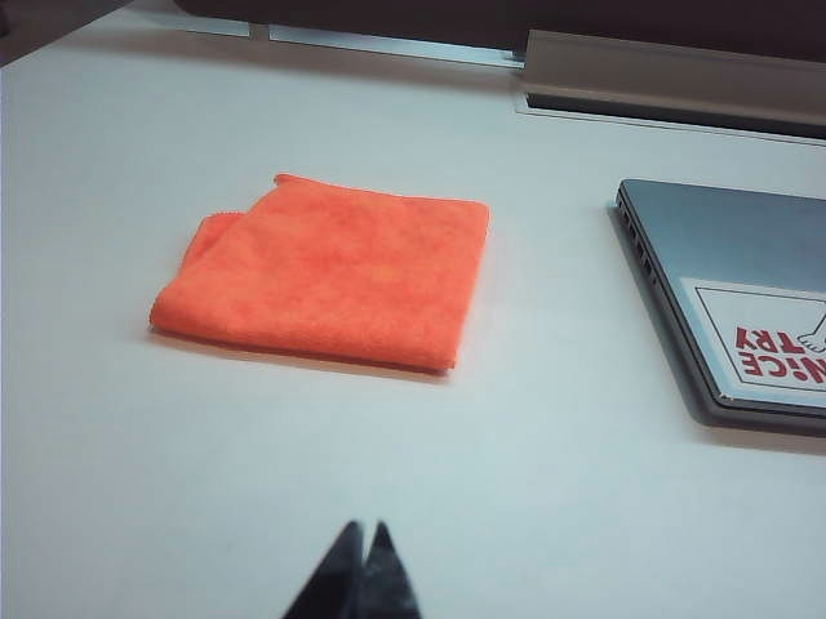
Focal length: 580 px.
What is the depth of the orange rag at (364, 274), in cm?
33.3
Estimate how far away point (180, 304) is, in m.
0.291
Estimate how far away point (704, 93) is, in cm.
68.2
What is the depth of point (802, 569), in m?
0.227
